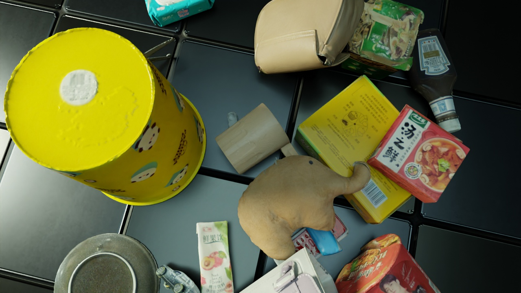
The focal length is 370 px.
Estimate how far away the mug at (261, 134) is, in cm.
65.1
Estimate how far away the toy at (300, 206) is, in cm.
59.8
